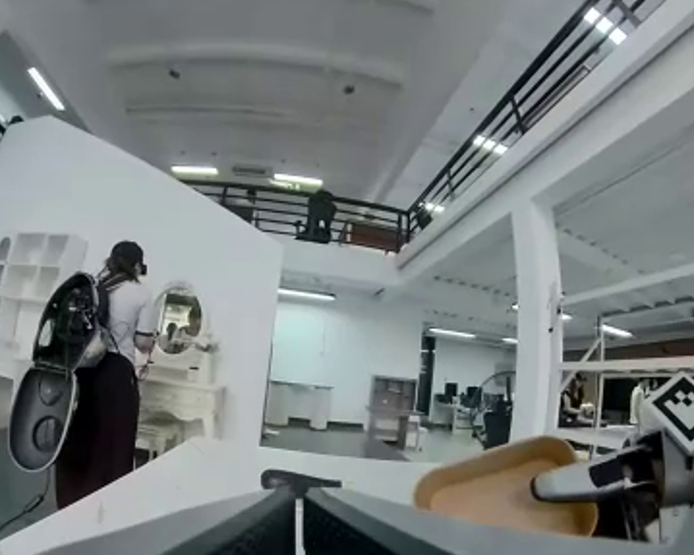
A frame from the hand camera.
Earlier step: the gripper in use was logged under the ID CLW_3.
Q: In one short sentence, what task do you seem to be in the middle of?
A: I seem to be working at a white surface with a tan tray, though the exact task isn't clear.
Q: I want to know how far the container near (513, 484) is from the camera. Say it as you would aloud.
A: Twenty-three centimetres
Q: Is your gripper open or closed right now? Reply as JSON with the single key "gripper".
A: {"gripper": "closed"}
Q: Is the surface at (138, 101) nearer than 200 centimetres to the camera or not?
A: No
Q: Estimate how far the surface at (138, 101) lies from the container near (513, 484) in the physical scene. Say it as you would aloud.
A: Seven hundred fifty-three centimetres
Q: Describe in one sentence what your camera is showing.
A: A wide, white indoor space with a railed upper level is in view, with a person wearing a large backpack-like pack standing near an oval mirror on the left and a tan tray on a white surface in the foreground.
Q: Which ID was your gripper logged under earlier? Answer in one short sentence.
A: The gripper was logged under the ID CLW_3.
